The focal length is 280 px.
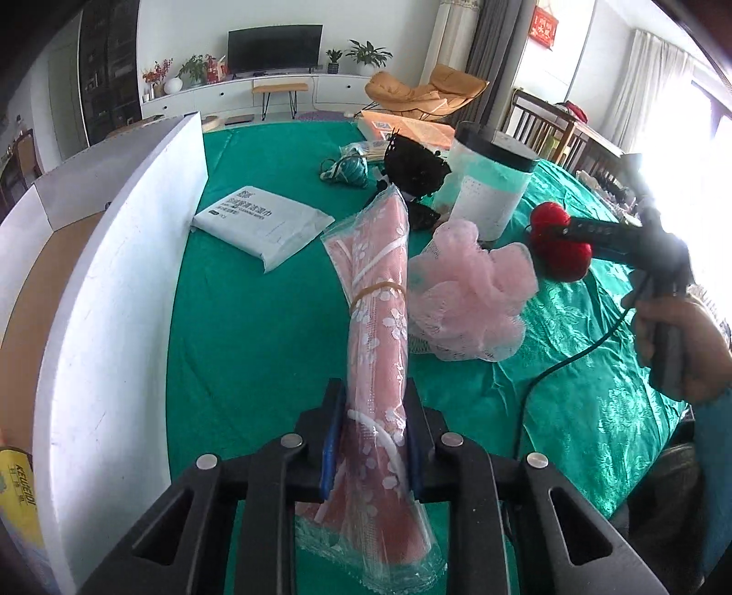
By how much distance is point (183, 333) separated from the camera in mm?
180

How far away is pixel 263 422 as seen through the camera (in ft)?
0.513

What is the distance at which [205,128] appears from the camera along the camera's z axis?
5.737ft

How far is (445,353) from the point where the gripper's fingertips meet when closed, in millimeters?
80

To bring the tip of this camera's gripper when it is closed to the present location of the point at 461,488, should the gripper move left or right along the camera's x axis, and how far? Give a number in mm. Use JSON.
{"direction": "right", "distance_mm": 23}

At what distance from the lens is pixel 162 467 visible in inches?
4.67

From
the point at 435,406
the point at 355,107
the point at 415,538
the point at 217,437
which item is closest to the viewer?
the point at 415,538

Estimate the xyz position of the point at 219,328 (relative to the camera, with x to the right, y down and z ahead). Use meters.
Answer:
(-0.110, 0.010, 0.188)

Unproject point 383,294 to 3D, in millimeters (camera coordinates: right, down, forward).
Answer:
(5, -8, 109)

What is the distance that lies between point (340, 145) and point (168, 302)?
1.216 ft

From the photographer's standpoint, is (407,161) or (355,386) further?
(407,161)

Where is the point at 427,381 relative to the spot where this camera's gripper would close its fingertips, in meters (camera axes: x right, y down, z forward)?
(0.040, 0.010, 0.058)

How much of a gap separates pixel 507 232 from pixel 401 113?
1.797 meters

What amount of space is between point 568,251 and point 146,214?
0.394m

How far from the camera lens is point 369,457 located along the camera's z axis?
84 mm

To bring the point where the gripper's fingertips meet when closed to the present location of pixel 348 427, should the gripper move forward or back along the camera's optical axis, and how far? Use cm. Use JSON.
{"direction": "back", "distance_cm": 3.7}

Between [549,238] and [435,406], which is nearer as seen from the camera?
[435,406]

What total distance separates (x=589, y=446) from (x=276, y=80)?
2959 mm

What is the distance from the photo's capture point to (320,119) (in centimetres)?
195.6

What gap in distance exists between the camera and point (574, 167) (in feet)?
7.223

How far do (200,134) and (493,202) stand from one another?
35.0 cm

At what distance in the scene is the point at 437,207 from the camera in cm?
26.8

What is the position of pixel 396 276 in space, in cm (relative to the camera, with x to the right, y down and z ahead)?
(1.1, -1.6, 11.3)

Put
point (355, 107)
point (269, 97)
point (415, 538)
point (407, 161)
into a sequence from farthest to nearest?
point (355, 107), point (269, 97), point (407, 161), point (415, 538)

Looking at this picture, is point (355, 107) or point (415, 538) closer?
point (415, 538)

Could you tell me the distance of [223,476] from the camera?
6.2cm

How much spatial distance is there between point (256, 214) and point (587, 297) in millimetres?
389
